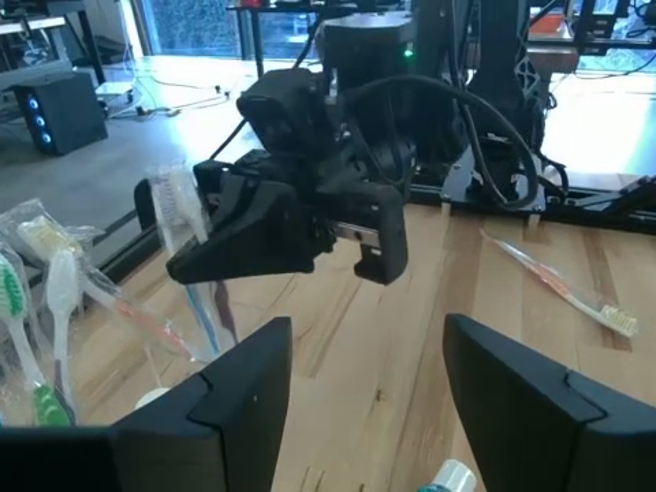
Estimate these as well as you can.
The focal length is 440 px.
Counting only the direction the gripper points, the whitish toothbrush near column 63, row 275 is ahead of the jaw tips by 4.1 in.
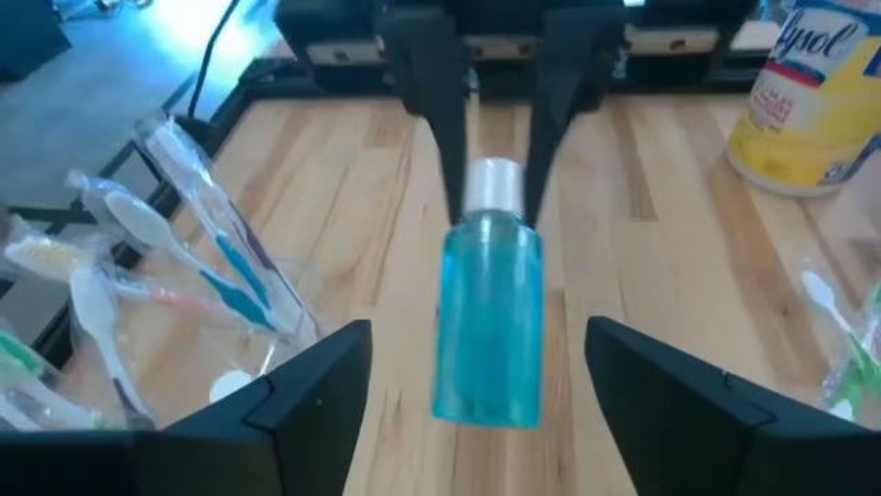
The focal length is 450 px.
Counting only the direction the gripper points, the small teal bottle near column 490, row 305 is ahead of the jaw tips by 1.3 in.
